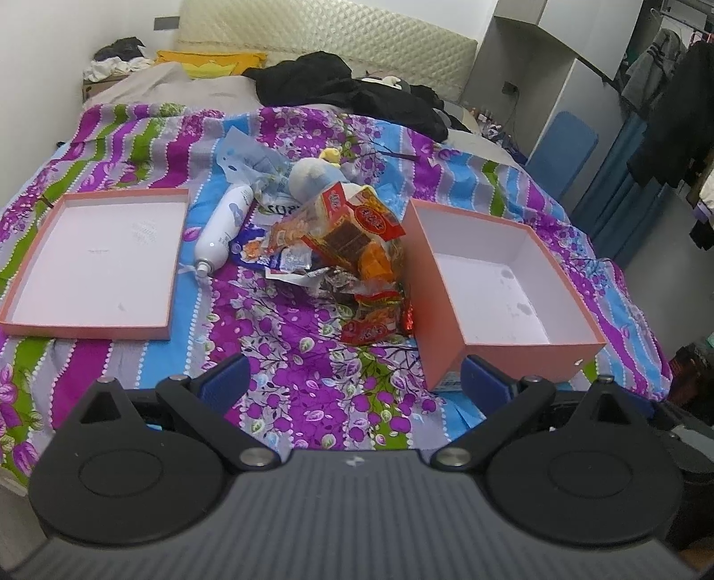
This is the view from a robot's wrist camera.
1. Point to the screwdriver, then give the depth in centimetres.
I can't find the screwdriver in this picture.
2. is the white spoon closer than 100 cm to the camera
The camera can't see the white spoon from here.
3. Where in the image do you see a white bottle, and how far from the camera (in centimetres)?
x=221, y=229, 52.1 cm
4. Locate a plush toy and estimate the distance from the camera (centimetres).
x=315, y=173, 60.0 cm
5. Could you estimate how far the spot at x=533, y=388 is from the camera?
8.6 cm
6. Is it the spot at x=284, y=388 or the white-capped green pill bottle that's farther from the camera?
I don't see any white-capped green pill bottle in this image.
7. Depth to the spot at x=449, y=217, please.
65.3 cm
